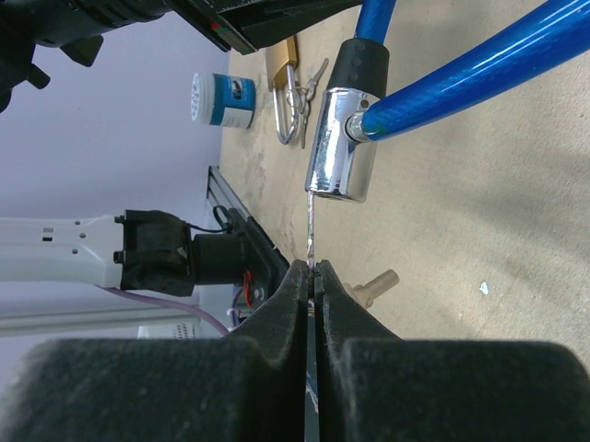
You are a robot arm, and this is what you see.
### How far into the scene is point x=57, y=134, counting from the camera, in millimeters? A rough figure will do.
641 mm

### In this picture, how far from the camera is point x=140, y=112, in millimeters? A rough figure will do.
670 mm

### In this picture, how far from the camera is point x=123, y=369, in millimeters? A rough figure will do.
34 mm

